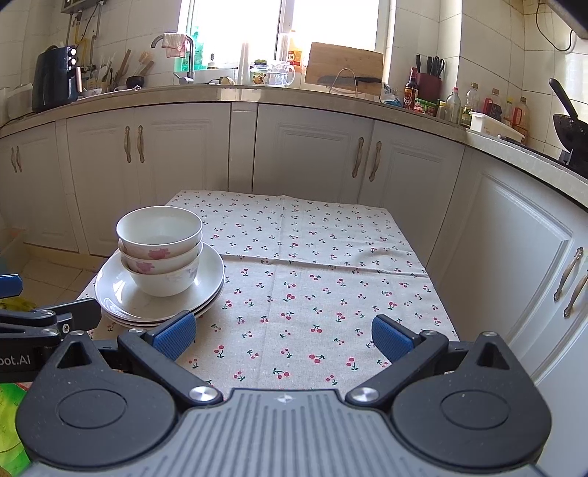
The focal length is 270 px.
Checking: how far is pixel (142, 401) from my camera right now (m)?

Around 0.048 metres.

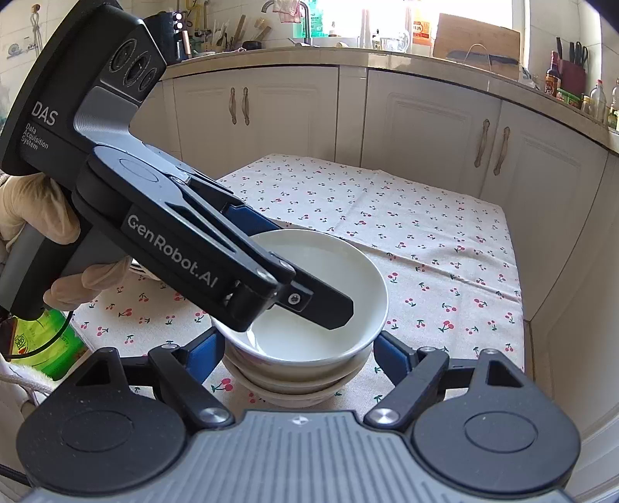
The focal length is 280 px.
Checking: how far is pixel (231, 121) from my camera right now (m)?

Around 0.968 metres.

